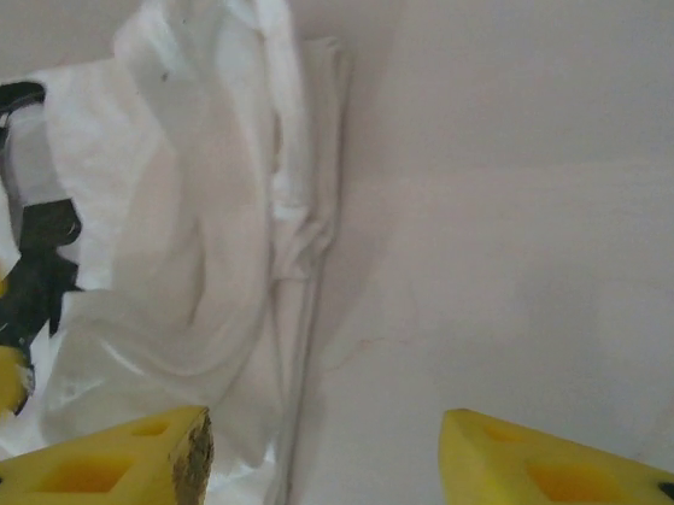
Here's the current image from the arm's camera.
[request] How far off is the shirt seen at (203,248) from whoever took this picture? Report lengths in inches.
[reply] 8.7 inches.
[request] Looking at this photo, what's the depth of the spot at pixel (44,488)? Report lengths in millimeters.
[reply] 62 millimeters.
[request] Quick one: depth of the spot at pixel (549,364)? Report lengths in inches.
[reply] 6.8 inches.
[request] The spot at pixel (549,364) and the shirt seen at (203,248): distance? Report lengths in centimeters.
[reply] 15.4 centimeters.
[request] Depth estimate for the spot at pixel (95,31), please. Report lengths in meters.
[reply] 0.290 meters.
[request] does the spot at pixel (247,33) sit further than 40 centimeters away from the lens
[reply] No.
